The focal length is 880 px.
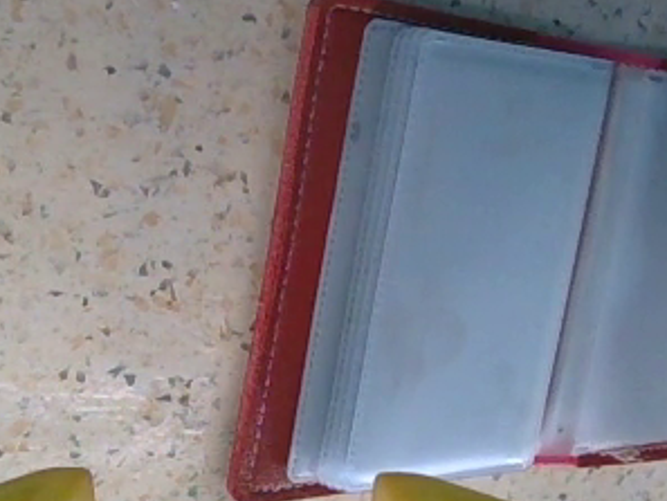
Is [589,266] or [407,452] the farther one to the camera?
[589,266]

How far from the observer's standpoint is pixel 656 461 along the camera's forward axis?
264mm

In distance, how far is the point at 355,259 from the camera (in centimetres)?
17.5

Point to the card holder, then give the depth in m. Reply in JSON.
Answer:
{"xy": [535, 252], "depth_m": 0.196}

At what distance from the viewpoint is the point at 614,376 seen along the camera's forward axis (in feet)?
0.75

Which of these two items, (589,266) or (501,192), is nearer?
(501,192)

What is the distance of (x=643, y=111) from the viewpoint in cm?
21.2

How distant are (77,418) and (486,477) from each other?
11.1cm

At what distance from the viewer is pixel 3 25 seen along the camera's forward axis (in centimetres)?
13.5

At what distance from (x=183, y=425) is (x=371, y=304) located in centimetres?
4.5

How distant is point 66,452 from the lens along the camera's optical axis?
6.35 inches

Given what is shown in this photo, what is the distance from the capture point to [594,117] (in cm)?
19.6

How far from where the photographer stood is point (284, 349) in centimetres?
17.3

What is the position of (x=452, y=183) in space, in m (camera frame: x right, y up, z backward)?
(0.023, 0.014, -0.179)

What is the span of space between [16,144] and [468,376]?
107mm

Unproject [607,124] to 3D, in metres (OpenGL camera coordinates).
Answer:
(0.061, 0.029, -0.205)

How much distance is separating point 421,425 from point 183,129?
0.266ft

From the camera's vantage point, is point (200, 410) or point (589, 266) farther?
point (589, 266)
